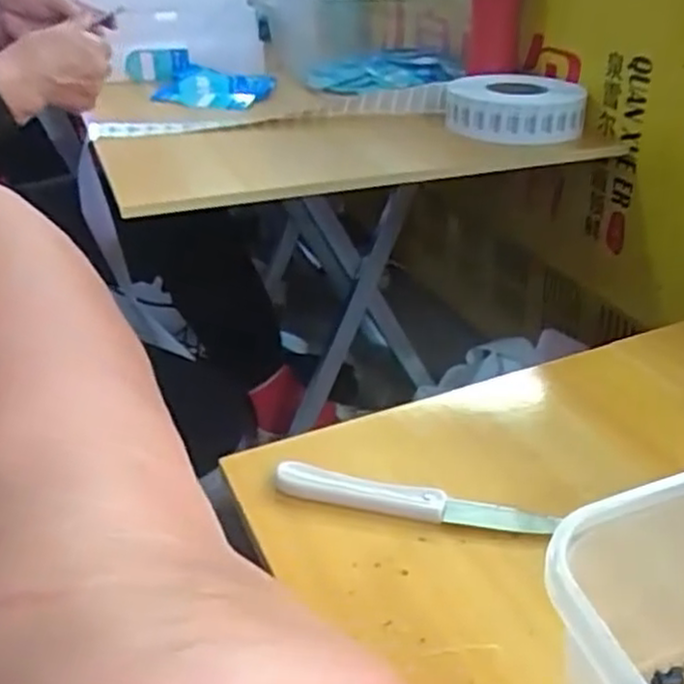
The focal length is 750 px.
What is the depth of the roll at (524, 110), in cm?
96.4
